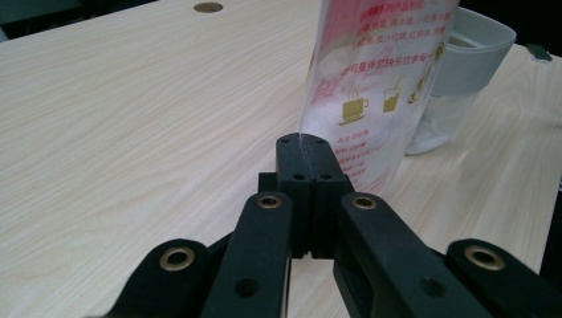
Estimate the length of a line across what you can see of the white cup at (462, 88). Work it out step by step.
Physical size ≈ 10.8 cm
Opposite edges: (441, 145), (488, 19)
Size in the image = sqrt((488 - 441)^2 + (145 - 19)^2) = 134 px
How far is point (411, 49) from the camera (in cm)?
12.5
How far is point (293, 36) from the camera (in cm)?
42.3
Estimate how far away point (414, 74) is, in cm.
13.3
